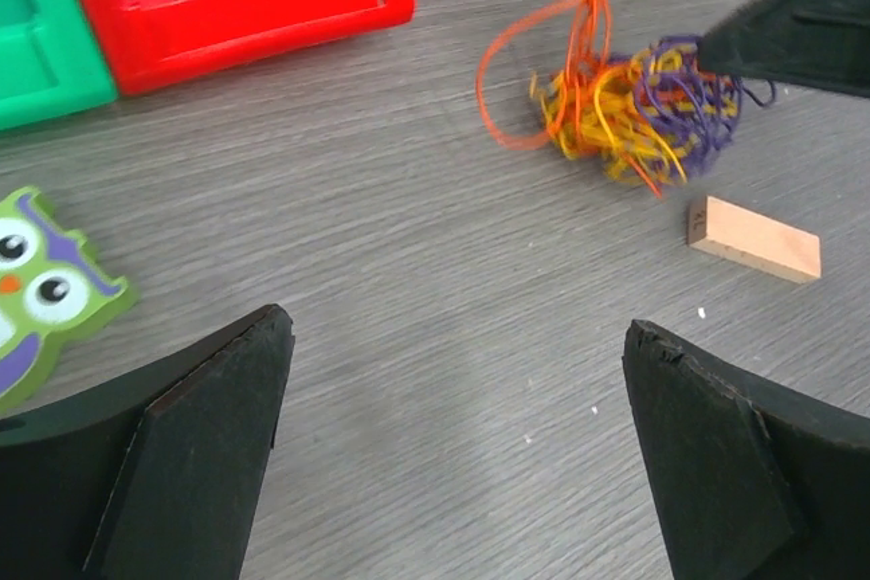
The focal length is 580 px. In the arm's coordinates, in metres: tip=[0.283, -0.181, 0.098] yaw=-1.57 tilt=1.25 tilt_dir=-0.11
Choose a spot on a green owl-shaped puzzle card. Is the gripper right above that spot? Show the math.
Green owl-shaped puzzle card: at (7, 292)
Spot straight below the gripper: (387, 381)
Error right in the picture ≈ -0.124 m
Error up in the picture ≈ 0.018 m
Picture right, in the arm's axes = (cos(yaw), sin(yaw)) = (cos(-1.57), sin(-1.57)) = (0.001, -1.000)
Picture up, in the arm's axes = (-sin(yaw), cos(yaw)) = (1.000, 0.001)
Move = error right × picture right + error up × picture up = -0.124 × (0.001, -1.000) + 0.018 × (1.000, 0.001) = (0.018, 0.124) m
Goal = tip + move = (0.283, -0.181) + (0.018, 0.124) = (0.301, -0.057) m
Distance to move = √(0.018² + 0.124²) = 0.125 m
Lined up (within 0.02 m)? 0.125 ≥ 0.02, so no
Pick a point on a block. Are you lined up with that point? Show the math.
Block: at (735, 234)
Spot straight below the gripper: (387, 381)
Error right in the picture ≈ 0.171 m
Error up in the picture ≈ 0.079 m
Picture right, in the arm's axes = (cos(yaw), sin(yaw)) = (cos(-1.57), sin(-1.57)) = (0.001, -1.000)
Picture up, in the arm's axes = (-sin(yaw), cos(yaw)) = (1.000, 0.001)
Move = error right × picture right + error up × picture up = 0.171 × (0.001, -1.000) + 0.079 × (1.000, 0.001) = (0.079, -0.171) m
Goal = tip + move = (0.283, -0.181) + (0.079, -0.171) = (0.362, -0.352) m
Distance to move = √(0.079² + (-0.171)²) = 0.188 m
Lined up (within 0.02 m)? 0.188 ≥ 0.02, so no
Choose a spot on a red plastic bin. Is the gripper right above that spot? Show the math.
Red plastic bin: at (202, 3)
Spot straight below the gripper: (387, 381)
Error right in the picture ≈ -0.081 m
Error up in the picture ≈ 0.118 m
Picture right, in the arm's axes = (cos(yaw), sin(yaw)) = (cos(-1.57), sin(-1.57)) = (0.001, -1.000)
Picture up, in the arm's axes = (-sin(yaw), cos(yaw)) = (1.000, 0.001)
Move = error right × picture right + error up × picture up = -0.081 × (0.001, -1.000) + 0.118 × (1.000, 0.001) = (0.118, 0.081) m
Goal = tip + move = (0.283, -0.181) + (0.118, 0.081) = (0.401, -0.100) m
Distance to move = √(0.118² + 0.081²) = 0.143 m
Lined up (within 0.02 m)? 0.143 ≥ 0.02, so no
